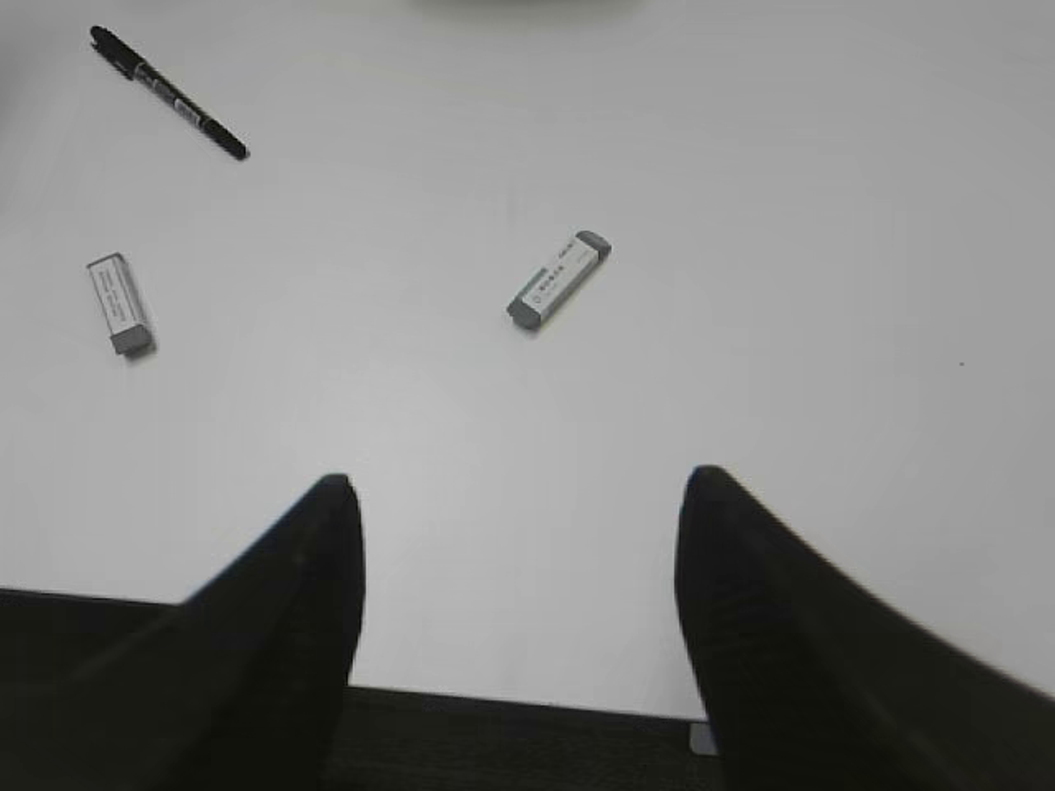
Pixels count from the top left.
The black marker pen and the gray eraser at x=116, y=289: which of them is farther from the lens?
black marker pen

